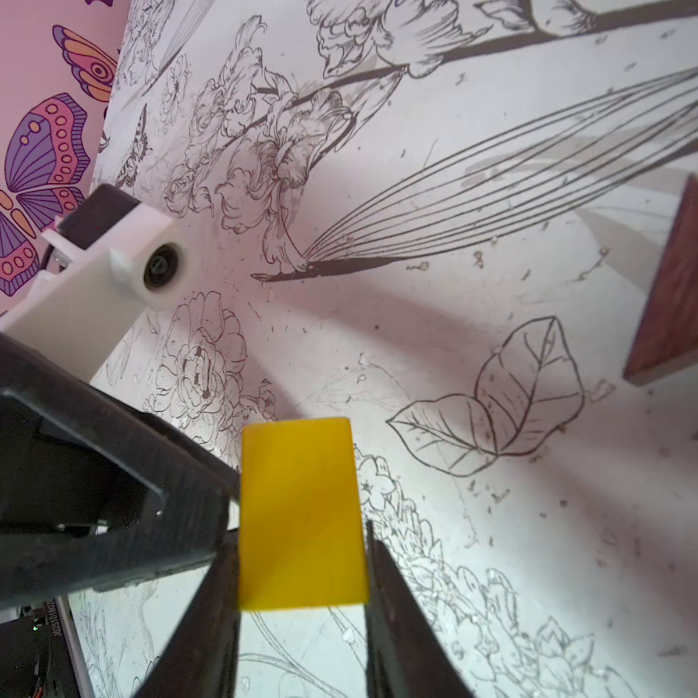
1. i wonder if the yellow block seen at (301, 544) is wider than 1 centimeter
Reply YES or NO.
YES
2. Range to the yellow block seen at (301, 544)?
0.090 meters
